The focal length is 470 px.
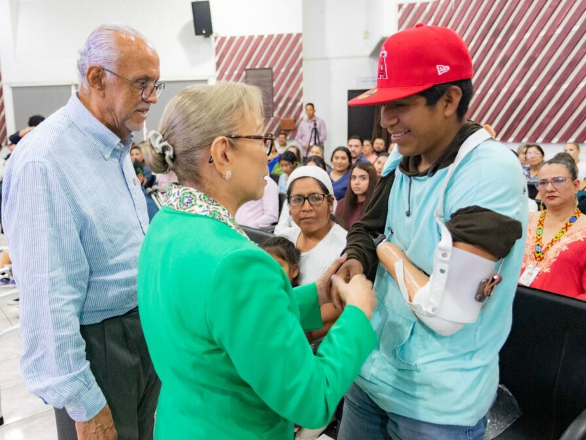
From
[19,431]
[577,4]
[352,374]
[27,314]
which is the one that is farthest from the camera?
[577,4]

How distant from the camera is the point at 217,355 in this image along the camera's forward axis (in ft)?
2.84

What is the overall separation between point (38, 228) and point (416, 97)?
0.97 metres

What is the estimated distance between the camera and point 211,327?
0.83 m

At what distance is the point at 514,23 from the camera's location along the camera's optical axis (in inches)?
323

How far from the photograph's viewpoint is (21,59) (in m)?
10.5

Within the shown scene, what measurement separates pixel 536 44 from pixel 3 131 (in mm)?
11242

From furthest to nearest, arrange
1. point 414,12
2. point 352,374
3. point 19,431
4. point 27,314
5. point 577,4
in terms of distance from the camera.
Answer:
point 414,12 > point 577,4 > point 19,431 > point 27,314 > point 352,374

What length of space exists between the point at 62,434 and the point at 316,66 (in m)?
9.67

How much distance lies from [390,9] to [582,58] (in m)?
3.36

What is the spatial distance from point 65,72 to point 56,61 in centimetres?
29

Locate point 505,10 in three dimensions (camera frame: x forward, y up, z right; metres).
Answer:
(8.23, 3.61, 3.67)

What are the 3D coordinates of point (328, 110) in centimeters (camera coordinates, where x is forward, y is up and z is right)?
(1030, 237, 77)

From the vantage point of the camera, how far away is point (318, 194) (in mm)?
2599

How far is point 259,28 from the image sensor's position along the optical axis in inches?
396

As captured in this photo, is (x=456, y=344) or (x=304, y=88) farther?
(x=304, y=88)

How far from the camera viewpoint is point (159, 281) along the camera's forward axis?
90 centimetres

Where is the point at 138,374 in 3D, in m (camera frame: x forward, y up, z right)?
(1.54, -0.51, -0.51)

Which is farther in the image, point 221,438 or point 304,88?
point 304,88

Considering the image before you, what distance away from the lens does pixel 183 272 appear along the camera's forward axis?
33.1 inches

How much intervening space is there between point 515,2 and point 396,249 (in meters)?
8.76

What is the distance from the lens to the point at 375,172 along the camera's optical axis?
13.2 ft

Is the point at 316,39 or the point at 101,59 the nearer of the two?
the point at 101,59
